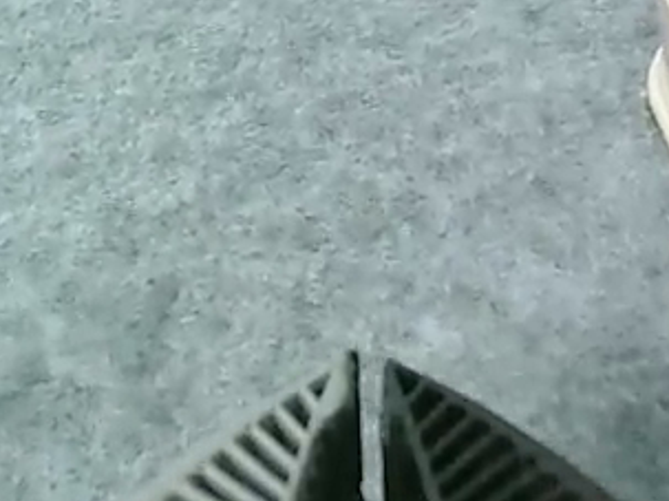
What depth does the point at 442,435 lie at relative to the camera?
11.0 centimetres

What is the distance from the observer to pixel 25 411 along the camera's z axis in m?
0.203

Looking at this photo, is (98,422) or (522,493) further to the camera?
(98,422)

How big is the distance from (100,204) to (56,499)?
6.3 cm

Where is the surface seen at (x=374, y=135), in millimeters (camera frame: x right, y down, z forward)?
(8, -24, 209)

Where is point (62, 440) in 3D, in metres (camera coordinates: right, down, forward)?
(-0.050, 0.035, 0.197)

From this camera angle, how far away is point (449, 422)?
113 millimetres

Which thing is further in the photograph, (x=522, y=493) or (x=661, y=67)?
(x=661, y=67)

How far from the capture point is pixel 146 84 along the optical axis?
0.237m

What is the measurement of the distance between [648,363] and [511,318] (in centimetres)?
2.5

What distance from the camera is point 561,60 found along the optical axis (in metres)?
0.203

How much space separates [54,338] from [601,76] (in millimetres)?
122

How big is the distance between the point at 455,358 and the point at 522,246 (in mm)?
25

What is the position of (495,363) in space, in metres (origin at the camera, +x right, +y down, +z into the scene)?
(0.028, 0.020, 0.177)

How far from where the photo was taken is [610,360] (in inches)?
6.69

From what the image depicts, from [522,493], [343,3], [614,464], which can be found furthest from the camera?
[343,3]

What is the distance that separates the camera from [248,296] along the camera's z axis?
0.655 ft

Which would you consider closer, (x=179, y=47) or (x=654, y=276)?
(x=654, y=276)

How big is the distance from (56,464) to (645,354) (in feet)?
0.360

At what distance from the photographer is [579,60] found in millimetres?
202

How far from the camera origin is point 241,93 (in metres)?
0.226

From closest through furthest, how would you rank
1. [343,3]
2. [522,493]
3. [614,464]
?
1. [522,493]
2. [614,464]
3. [343,3]

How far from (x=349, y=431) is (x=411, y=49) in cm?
11.9
